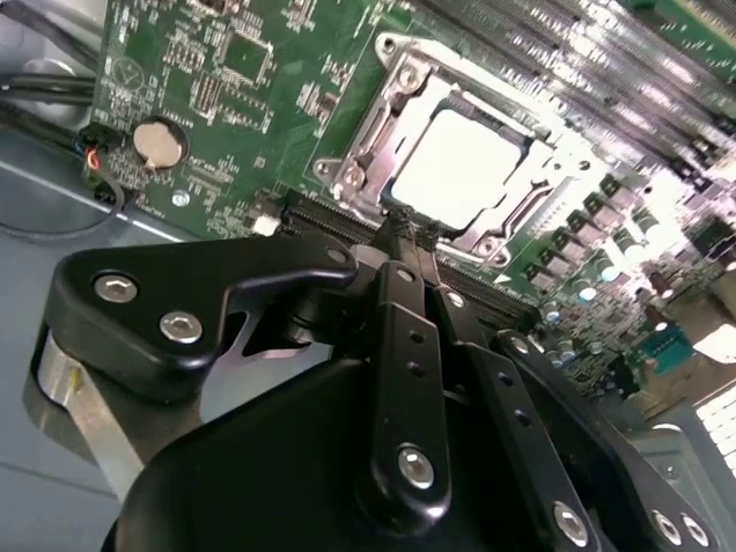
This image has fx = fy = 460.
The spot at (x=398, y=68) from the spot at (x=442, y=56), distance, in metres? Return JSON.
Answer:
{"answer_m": 0.016}
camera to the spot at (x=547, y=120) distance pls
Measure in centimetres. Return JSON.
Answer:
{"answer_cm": 17.9}
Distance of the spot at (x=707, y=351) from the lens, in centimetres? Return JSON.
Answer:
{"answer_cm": 20.9}
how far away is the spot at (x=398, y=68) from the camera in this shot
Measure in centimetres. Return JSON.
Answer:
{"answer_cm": 16.7}
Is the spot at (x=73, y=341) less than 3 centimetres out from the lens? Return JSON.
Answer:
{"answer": false}
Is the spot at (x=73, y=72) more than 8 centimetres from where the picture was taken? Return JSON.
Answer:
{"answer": true}
